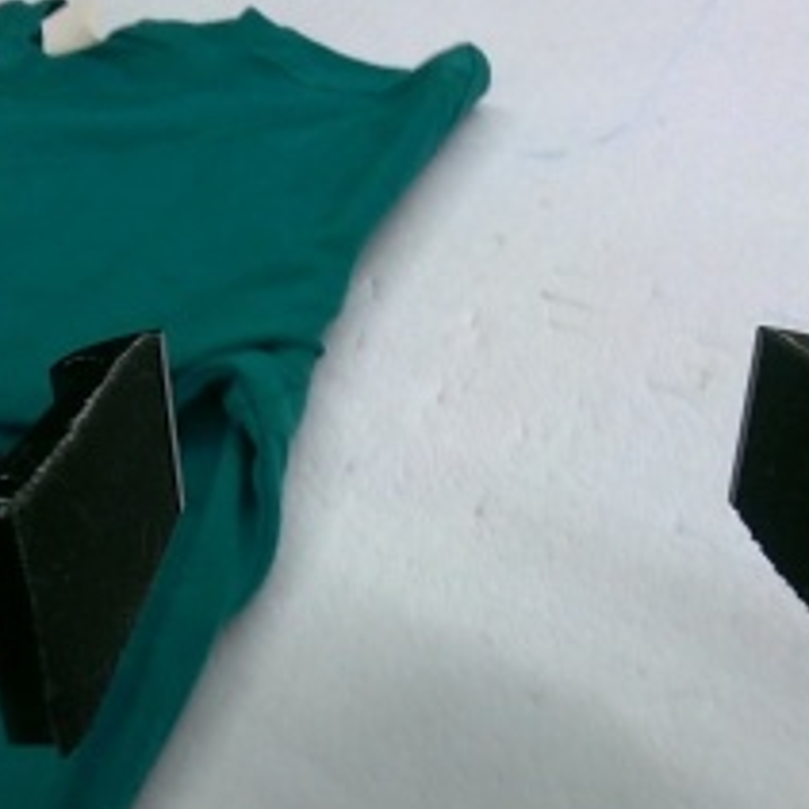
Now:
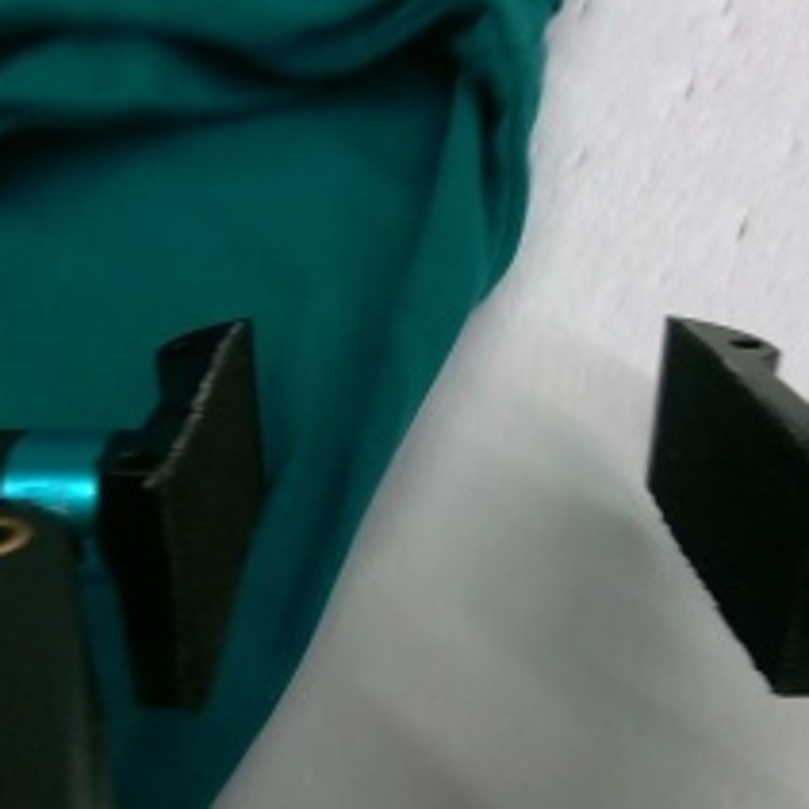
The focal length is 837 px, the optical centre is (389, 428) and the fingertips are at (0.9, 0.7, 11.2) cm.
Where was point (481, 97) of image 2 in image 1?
[242, 439]
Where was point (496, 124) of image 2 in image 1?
[253, 460]
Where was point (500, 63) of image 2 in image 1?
[250, 413]
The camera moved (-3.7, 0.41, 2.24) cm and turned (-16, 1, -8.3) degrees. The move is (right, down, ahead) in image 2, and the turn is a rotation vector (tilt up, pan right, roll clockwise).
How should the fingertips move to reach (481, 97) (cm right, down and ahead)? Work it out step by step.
Match in image 1: (242, 439)
Lens distortion: small
Without the rotation = (242, 439) rotated by (16, -1, 8.3) degrees = (238, 176)
Shift in x = 238 - 481 = -243 px
Pixels from centre = 238 - 389 = -151 px
Depth = (focal length × move right - pixels from centre × move ahead) / shift = (837 × (-3.7) - (-151) × 2.24) / (-243) = (-3096.9 - (-338.24)) / (-243) = -2758.66 / (-243) = 11.4 cm
Right of the camera = (x - centre x) × depth / focal length = (481 - 389) × 11.4 / 837 = 1.3 cm
Down from the camera = (y - centre y) × depth / focal length = (97 - 428) × 11.4 / 837 = -4.5 cm
Offset = (right, down, depth) - fingertips = (1.3, -4.5, 11.4) - (0.9, 0.7, 11.2) = (0.4, -5.2, 0.2) cm
Would closing now pinch that exact spot? no
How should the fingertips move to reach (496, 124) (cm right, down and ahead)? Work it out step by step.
Match in image 1: (253, 460)
Lens distortion: small
Without the rotation = (253, 460) rotated by (16, -1, 8.3) degrees = (247, 201)
Shift in x = 247 - 496 = -249 px
Pixels from centre = 247 - 389 = -142 px
Depth = (focal length × move right - pixels from centre × move ahead) / shift = (837 × (-3.7) - (-142) × 2.24) / (-249) = (-3096.9 - (-318.08)) / (-249) = -2778.82 / (-249) = 11.2 cm
Right of the camera = (x - centre x) × depth / focal length = (496 - 389) × 11.2 / 837 = 1.4 cm
Down from the camera = (y - centre y) × depth / focal length = (124 - 428) × 11.2 / 837 = -4.1 cm
Offset = (right, down, depth) - fingertips = (1.4, -4.1, 11.2) - (0.9, 0.7, 11.2) = (0.5, -4.8, 0.0) cm
Would closing now pinch that exact spot? no
